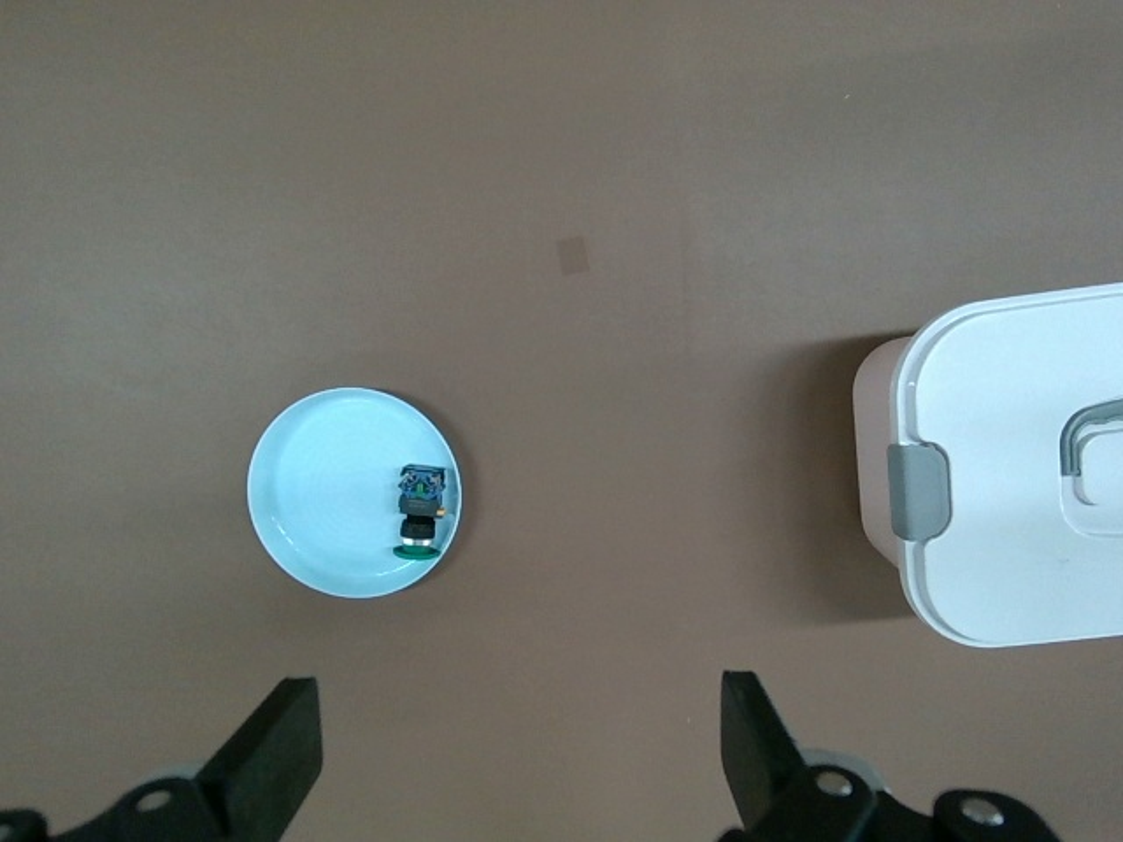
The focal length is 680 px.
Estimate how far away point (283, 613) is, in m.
0.613
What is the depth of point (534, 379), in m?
0.591
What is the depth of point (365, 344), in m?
0.587
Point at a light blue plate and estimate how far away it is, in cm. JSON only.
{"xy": [329, 456], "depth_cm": 59.7}
